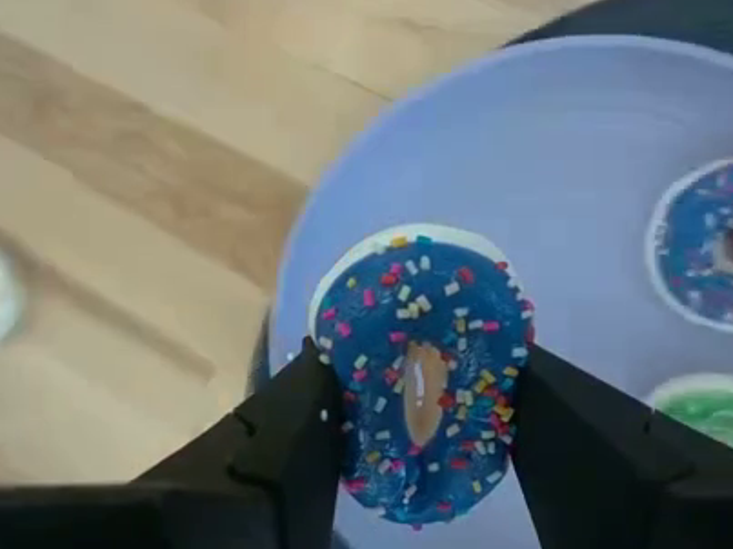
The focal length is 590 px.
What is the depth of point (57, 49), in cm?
26.1
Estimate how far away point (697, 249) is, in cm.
16.3
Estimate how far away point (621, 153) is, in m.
0.177
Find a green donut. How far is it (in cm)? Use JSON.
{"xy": [717, 402], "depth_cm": 16.5}
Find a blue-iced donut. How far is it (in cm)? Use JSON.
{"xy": [419, 299], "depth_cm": 8.9}
